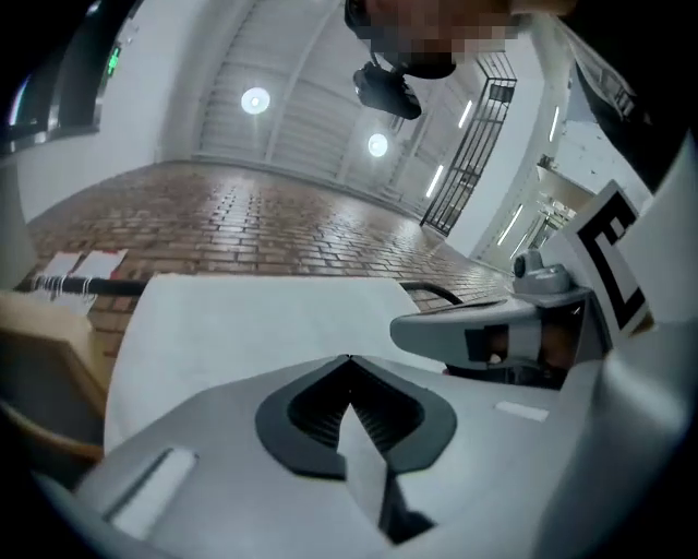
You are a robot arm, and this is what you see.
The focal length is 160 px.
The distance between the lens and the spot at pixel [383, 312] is 25.2 cm.
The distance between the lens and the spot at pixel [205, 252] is 47.8 cm.
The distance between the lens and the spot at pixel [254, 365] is 12.6 cm.
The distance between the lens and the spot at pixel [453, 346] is 7.3 cm.
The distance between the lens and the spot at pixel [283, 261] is 61.6 cm.
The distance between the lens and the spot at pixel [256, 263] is 54.7 cm.
